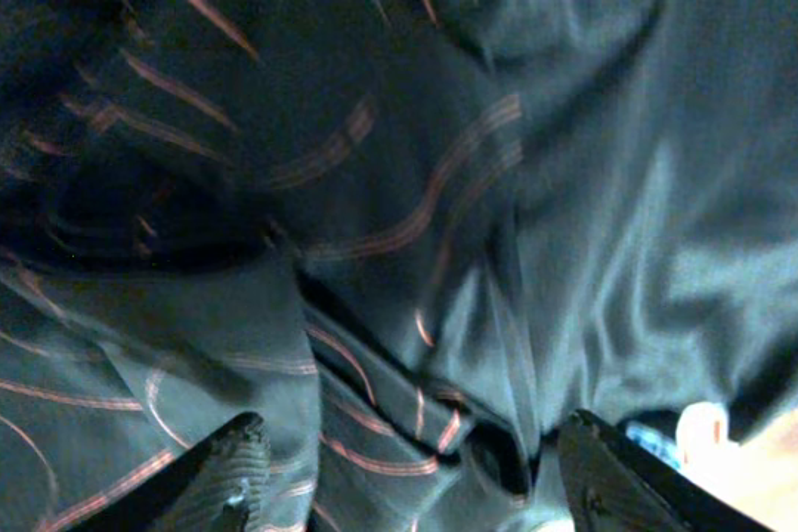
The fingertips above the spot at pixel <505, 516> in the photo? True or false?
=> True.
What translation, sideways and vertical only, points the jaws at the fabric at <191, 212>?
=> Left by 4.8 cm, up by 3.7 cm.
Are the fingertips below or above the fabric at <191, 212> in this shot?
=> Below.
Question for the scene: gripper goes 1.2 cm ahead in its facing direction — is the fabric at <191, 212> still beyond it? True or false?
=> True.
